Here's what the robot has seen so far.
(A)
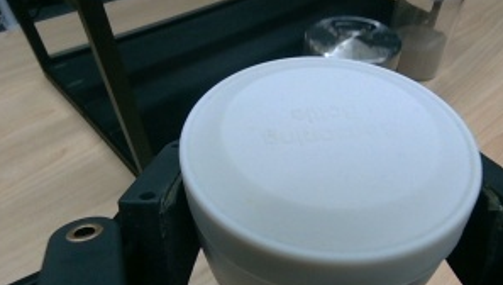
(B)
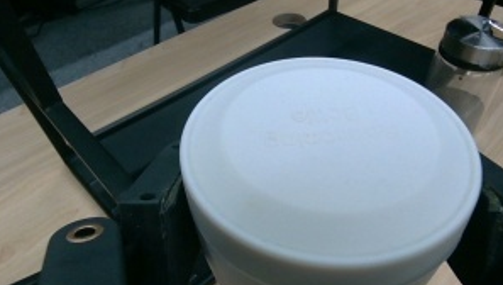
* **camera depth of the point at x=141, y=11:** 241 centimetres
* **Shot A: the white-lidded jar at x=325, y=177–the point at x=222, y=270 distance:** 3 centimetres
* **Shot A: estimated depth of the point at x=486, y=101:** 36 centimetres
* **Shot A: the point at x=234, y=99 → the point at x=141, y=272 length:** 4 centimetres
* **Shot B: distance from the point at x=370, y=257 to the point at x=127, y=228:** 5 centimetres
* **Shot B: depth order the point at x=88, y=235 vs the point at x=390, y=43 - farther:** the point at x=390, y=43
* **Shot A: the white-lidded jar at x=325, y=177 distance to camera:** 7 centimetres
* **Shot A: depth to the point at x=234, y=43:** 43 centimetres
